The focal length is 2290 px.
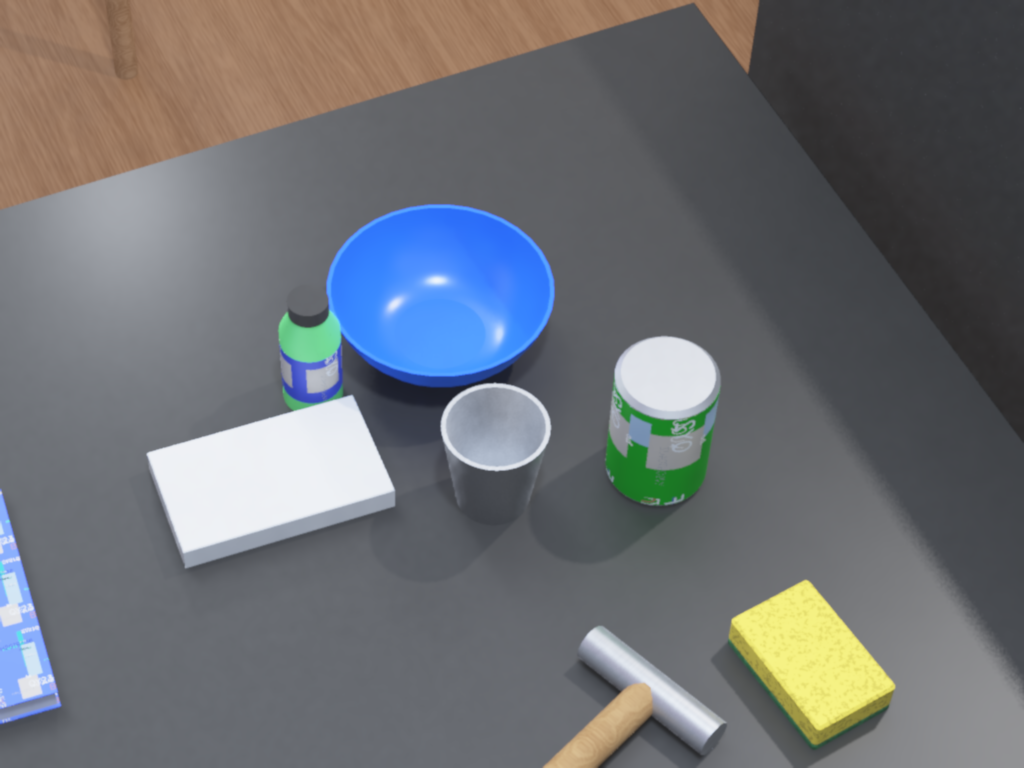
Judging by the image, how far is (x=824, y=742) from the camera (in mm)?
1534

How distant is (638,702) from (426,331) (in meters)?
0.37

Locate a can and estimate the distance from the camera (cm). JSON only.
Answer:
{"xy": [662, 420], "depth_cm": 157.5}

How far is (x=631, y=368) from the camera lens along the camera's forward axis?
1595 mm

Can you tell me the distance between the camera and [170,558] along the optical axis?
1.61m

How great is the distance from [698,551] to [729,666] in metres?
0.10

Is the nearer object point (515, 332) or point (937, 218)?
point (515, 332)

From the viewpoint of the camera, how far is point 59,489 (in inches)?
64.95

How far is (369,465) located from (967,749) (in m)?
0.46

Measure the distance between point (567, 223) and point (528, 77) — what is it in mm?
169

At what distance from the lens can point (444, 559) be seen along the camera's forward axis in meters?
1.62

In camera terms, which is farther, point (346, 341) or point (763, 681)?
point (346, 341)

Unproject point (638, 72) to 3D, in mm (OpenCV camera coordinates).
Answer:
(107, -264, 1940)

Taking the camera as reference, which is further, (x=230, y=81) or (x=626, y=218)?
(x=230, y=81)

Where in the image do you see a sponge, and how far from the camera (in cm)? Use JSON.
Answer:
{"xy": [810, 664], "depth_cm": 154.3}

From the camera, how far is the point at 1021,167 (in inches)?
68.17

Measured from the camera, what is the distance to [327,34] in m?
2.83

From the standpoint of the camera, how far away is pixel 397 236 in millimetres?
1761

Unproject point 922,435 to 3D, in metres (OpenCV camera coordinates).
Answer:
(0.306, 0.038, 1.706)
